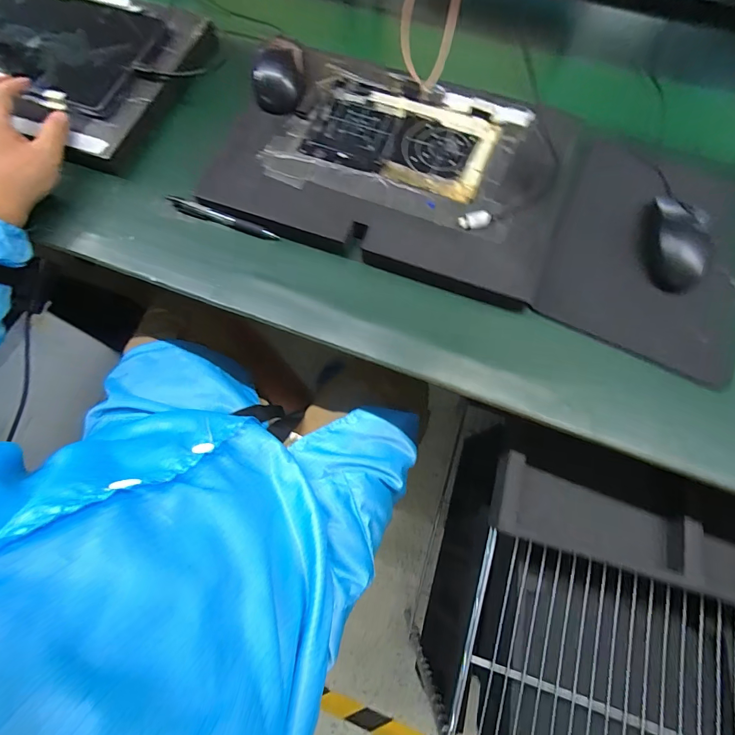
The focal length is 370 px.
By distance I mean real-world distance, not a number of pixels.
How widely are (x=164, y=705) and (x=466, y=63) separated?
764mm

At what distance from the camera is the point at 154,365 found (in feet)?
1.79

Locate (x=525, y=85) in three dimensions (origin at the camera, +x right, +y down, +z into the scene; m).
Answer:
(0.238, -0.423, 0.559)

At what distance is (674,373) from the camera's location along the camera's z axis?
1.220ft

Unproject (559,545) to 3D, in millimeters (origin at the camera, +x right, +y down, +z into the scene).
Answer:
(214, 198, 415)

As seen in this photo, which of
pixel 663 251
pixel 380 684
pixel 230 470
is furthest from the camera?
pixel 380 684

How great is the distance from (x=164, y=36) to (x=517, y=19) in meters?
0.54

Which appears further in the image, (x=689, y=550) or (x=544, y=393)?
(x=689, y=550)

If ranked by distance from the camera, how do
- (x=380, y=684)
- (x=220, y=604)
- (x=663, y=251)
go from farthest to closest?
(x=380, y=684) > (x=663, y=251) > (x=220, y=604)

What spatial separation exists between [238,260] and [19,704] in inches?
14.44

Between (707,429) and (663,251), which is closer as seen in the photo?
(707,429)

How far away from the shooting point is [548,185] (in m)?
0.41

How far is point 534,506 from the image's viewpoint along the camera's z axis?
0.43m

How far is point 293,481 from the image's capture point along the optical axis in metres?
0.41

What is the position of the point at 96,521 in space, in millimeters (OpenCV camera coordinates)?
(-167, 95, 230)

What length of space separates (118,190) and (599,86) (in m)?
0.66

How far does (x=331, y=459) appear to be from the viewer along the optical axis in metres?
0.47

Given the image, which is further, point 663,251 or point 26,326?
point 26,326

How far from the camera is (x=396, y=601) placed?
913 mm

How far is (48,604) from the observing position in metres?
0.18

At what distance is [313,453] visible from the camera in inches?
18.62

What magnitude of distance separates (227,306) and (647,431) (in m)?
0.45

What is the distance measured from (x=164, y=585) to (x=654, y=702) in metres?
0.57
